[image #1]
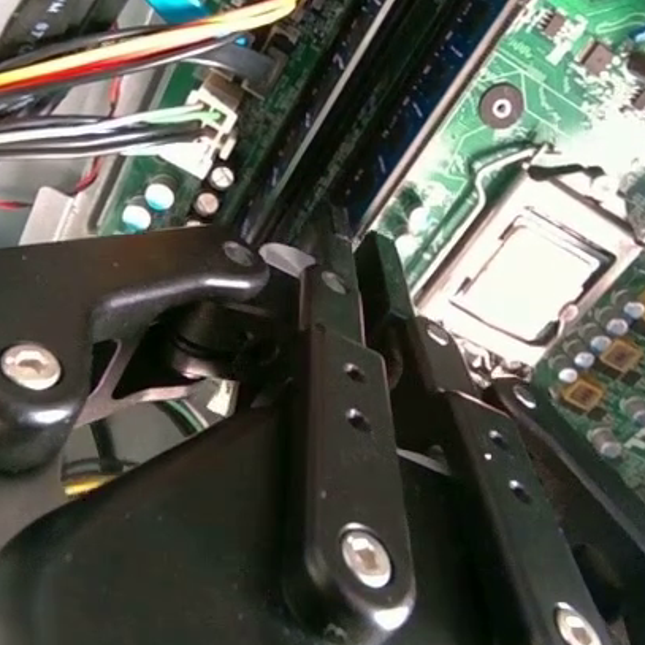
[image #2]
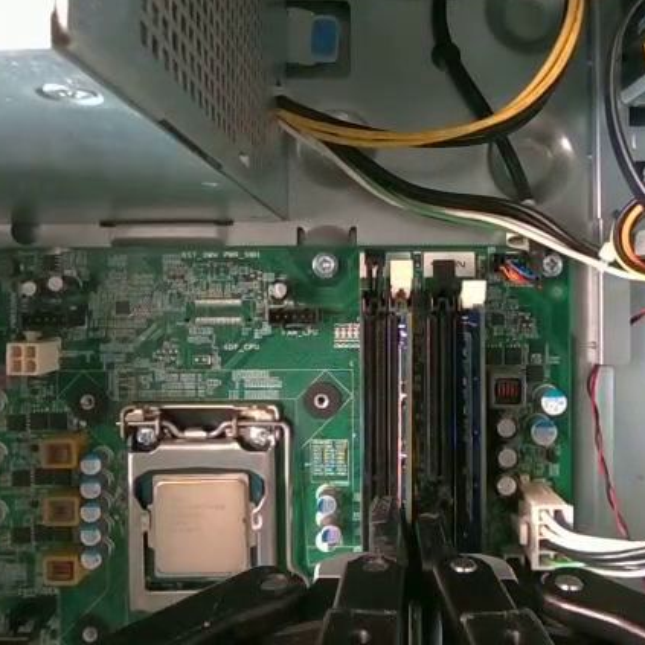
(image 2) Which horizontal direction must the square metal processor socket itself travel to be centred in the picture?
Right.
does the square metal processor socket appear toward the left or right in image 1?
Right.
